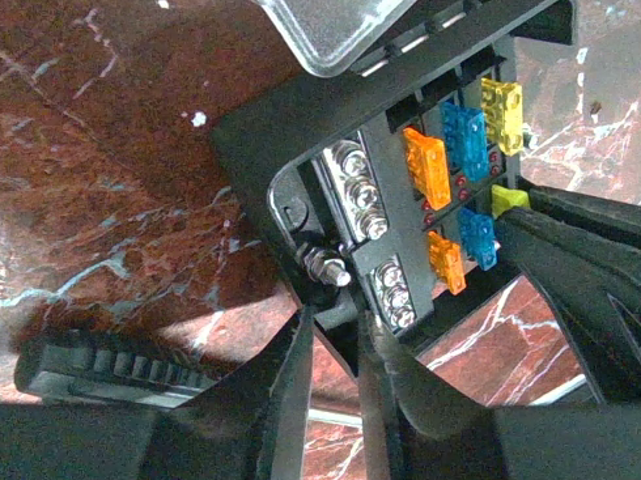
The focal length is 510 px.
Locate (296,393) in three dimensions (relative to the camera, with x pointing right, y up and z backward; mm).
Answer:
(-6, -37, -123)

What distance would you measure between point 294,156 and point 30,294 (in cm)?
6.9

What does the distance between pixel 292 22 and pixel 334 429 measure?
16.5 cm

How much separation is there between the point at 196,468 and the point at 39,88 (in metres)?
0.083

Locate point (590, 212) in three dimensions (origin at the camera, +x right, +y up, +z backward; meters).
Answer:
(0.068, 0.007, -0.127)

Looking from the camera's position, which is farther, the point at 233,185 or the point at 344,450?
the point at 344,450

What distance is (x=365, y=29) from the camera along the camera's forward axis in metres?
0.105

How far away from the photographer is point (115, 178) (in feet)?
0.376

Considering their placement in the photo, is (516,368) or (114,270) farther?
(516,368)

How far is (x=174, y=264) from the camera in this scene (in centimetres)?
13.3

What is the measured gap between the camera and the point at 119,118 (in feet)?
0.357

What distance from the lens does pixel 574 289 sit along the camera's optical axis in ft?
0.434

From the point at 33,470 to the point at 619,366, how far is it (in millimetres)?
143

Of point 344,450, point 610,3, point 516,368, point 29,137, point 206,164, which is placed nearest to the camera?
point 29,137

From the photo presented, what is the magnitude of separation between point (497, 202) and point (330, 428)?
0.118 metres

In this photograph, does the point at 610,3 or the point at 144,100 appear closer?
the point at 144,100

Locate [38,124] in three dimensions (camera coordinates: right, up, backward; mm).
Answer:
(-55, 22, -101)

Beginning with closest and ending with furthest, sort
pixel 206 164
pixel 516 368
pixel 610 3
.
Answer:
pixel 206 164, pixel 610 3, pixel 516 368

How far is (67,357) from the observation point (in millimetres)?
115

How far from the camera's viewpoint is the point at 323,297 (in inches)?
5.73

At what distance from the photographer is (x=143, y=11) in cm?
10.2

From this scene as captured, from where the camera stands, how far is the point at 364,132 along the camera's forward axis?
11.1 centimetres

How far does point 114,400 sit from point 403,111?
0.098 m
